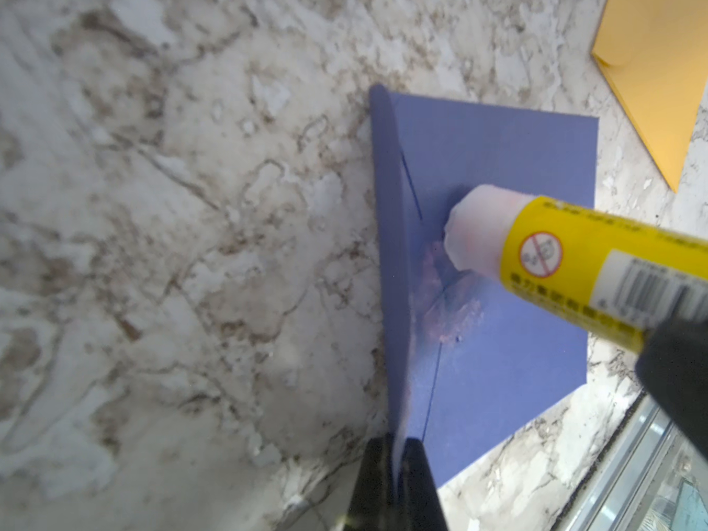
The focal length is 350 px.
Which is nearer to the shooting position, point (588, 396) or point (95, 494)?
point (95, 494)

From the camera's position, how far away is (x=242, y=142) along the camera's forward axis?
7.0 centimetres

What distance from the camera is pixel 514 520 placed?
0.14 metres

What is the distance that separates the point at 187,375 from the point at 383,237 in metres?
0.05

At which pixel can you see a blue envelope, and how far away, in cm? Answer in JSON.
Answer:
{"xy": [505, 368], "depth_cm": 11.4}

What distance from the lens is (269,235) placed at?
2.97 inches

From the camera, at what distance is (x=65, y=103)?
0.06m

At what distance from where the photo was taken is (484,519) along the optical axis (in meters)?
0.13

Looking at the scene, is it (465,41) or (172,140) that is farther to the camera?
(465,41)

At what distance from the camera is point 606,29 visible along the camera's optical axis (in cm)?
12.4

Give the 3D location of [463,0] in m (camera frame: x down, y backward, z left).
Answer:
(-0.068, -0.091, -0.030)

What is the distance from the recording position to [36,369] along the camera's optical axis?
6.1 cm

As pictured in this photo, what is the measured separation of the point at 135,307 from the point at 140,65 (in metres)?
0.04

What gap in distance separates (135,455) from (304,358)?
0.03 metres

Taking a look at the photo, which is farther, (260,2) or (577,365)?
(577,365)

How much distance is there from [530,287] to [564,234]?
0.01 m

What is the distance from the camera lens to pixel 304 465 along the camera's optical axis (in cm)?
8.7

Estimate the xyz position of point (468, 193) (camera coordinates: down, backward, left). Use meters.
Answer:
(-0.017, -0.088, -0.030)
